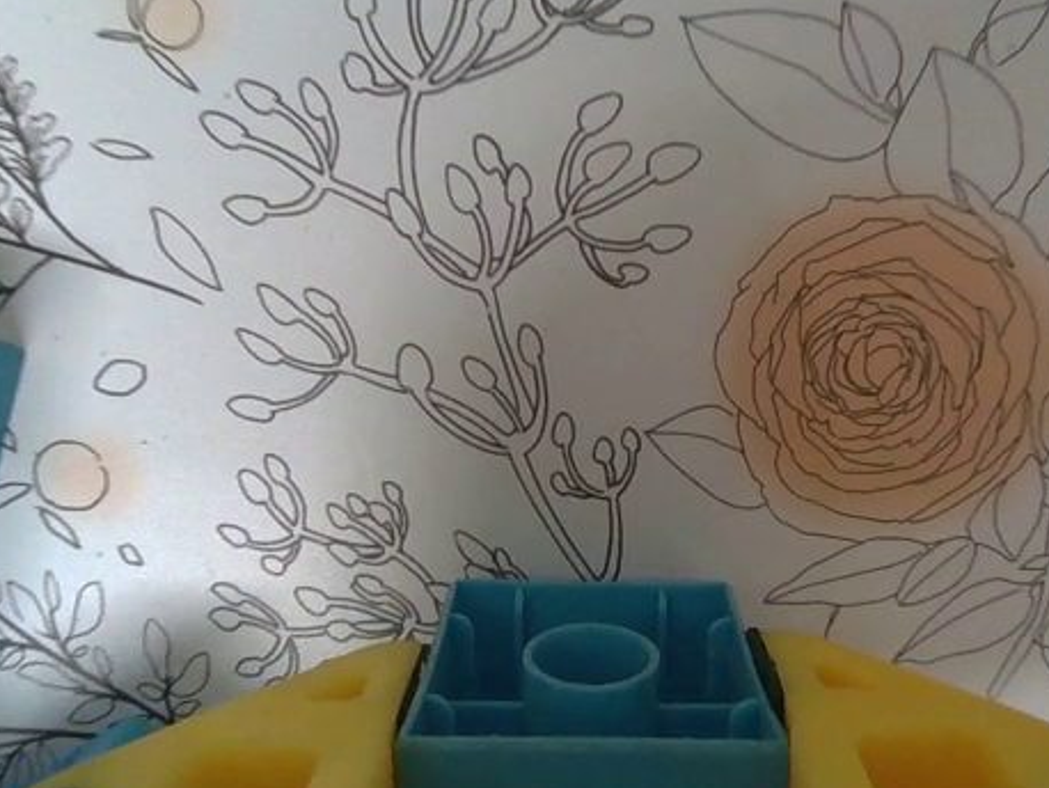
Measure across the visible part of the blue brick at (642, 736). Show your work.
Physical size ≈ 3.2 cm
Endpoints: (399, 736), (786, 736)
Size in pixels = 786 - 399 = 387 px
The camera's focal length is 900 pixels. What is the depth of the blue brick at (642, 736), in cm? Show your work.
Distance from the camera = focal length × physical size / size in pixels = 900 × 3.2 / 387 = 7.4 cm
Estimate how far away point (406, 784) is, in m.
0.07
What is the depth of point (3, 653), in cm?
10.9
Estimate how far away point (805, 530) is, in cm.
10.5
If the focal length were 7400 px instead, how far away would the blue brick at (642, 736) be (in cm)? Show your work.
Distance from the camera = focal length × physical size / size in pixels = 7400 × 3.2 / 387 = 61.2 cm
